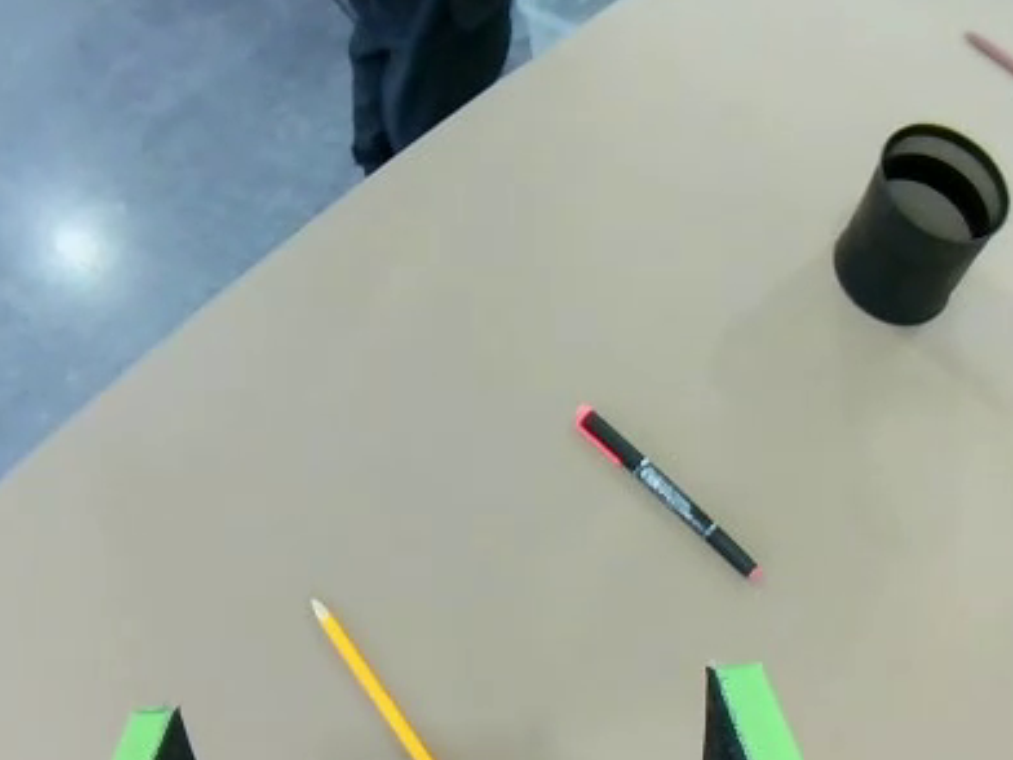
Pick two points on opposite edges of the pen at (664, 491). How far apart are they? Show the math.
Physical size ≈ 14.0 cm
Edge pixels: (577, 412), (761, 579)
Size in the image = √((761 - 577)² + (579 - 412)²) = 248 px
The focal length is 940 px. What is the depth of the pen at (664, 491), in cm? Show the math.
Depth = focal length · physical size / size in the image = 940 · 14.0 / 248 = 53.1 cm
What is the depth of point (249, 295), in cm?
58.5
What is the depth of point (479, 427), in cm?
53.9
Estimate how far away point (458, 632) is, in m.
0.500
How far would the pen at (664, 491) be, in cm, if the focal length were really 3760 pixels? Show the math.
Depth = focal length · physical size / size in the image = 3760 · 14.0 / 248 = 212.3 cm
